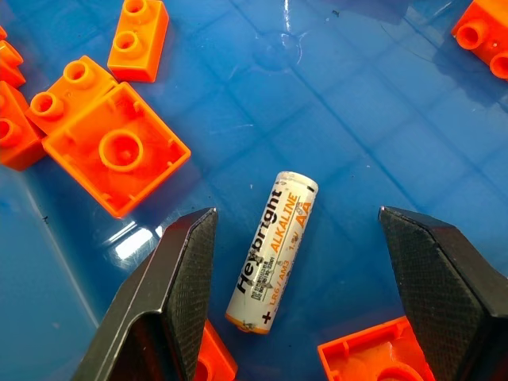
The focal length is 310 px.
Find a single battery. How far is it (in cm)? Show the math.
Pixel: (272, 252)
Edge pixels: (244, 331), (301, 174)
Apparent size = √((301 − 244)² + (331 − 174)²) = 167 px
Actual size ≈ 5.4 cm
Distance from the camera = focal length × actual size / apparent size = 310 × 5.4 / 167 = 10.0 cm
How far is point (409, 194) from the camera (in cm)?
11.6
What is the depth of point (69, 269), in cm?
10.6
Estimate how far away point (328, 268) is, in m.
0.109
